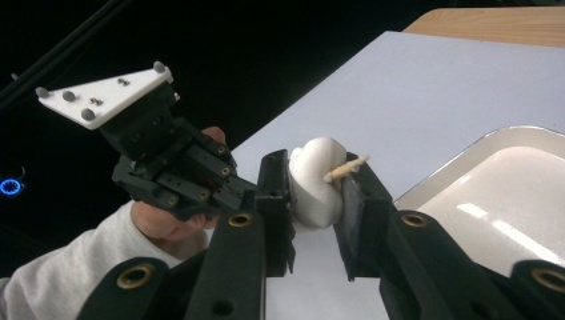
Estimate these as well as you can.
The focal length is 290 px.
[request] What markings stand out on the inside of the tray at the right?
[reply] Bright streaks of reflected light show on its shiny surface.
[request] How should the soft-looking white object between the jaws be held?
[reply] Gently, without squeezing hard
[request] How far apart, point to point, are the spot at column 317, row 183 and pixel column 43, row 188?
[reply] 124.6 cm
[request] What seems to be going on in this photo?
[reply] A person seems to be using hand-held grippers to handle a small white object with a stick in it.
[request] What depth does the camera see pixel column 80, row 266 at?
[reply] 31.4 cm
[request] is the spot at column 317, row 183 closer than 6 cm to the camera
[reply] No
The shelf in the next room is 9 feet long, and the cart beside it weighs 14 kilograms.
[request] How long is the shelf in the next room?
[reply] The shelf in the next room is 9 feet long.
